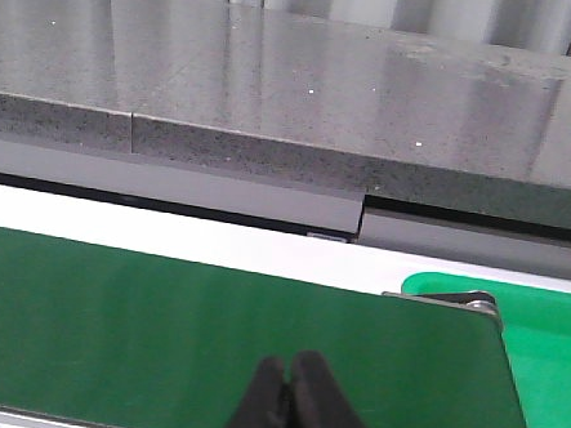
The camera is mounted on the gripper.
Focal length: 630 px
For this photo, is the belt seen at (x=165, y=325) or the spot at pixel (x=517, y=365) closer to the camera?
The belt seen at (x=165, y=325).
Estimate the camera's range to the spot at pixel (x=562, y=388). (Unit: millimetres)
Roughly 465 millimetres.
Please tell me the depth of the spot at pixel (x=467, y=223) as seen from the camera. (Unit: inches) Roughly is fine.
Roughly 24 inches.
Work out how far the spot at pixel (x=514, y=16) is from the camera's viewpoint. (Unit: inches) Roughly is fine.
Roughly 45 inches.
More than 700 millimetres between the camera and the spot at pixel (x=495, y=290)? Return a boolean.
False
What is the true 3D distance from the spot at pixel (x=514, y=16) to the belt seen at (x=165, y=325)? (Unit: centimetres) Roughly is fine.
Roughly 101 centimetres.
